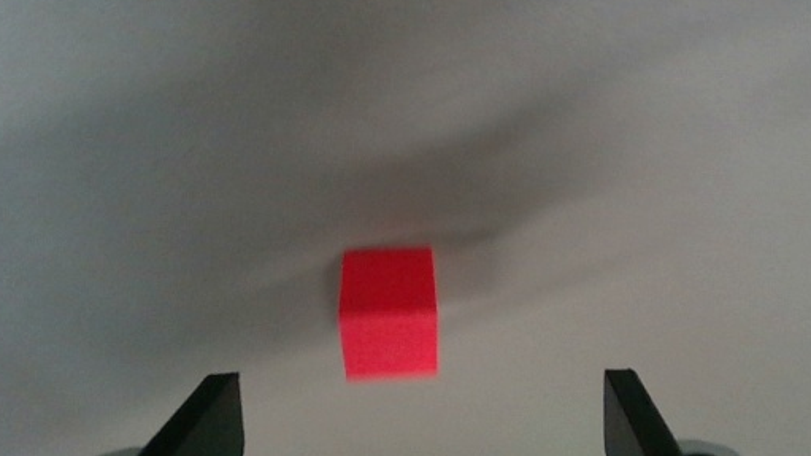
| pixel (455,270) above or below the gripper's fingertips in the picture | above |
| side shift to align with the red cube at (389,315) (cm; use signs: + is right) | -1.5 |
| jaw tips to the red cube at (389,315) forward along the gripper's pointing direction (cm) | 5.5 |
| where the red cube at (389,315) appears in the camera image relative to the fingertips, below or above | above |
